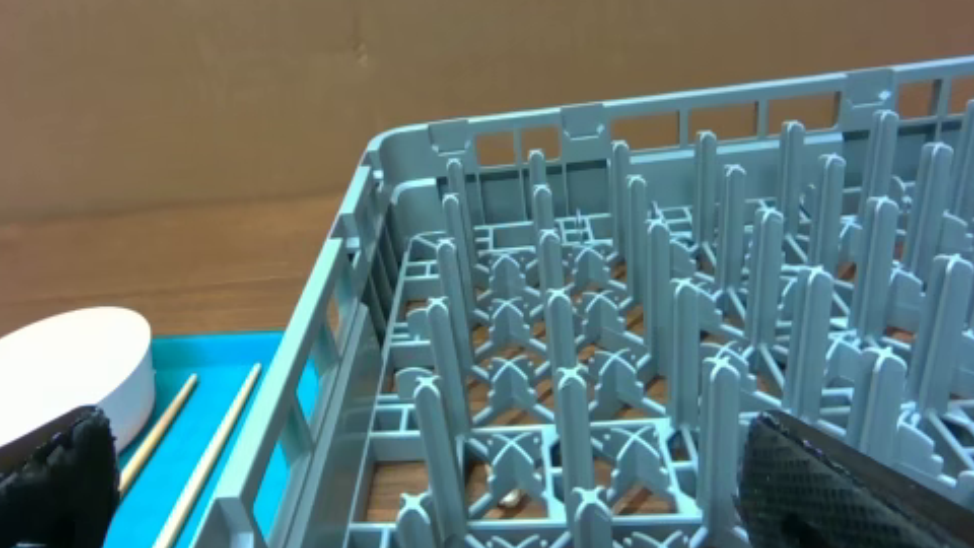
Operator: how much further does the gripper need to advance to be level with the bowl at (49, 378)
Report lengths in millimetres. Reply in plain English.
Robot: Looking down the gripper's axis, the fingertips are behind the bowl at (49, 378) by 220 mm.
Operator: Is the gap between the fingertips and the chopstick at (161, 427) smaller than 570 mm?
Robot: Yep.
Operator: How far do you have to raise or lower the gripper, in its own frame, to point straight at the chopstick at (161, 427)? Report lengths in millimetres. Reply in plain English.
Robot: The TCP, moving up or down in gripper coordinates to center on the chopstick at (161, 427), needs to go 201 mm down.
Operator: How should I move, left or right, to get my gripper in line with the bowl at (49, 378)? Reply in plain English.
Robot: Compared with the jaws, the bowl at (49, 378) is off to the left.
